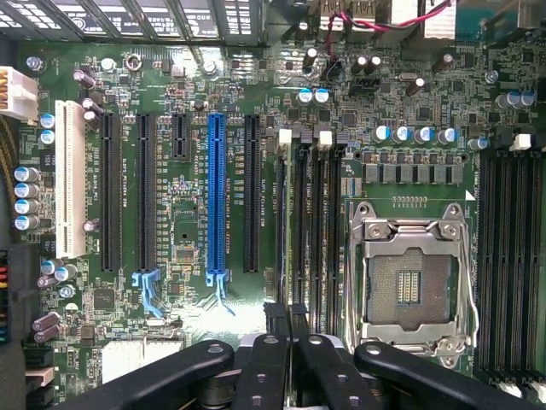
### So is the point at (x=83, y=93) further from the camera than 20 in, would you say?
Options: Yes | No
No

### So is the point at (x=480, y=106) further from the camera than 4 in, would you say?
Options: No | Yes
Yes

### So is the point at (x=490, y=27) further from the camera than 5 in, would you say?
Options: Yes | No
Yes

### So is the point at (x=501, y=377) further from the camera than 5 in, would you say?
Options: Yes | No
Yes

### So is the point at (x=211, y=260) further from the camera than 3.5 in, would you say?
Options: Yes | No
Yes

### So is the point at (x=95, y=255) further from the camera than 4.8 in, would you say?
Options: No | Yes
Yes

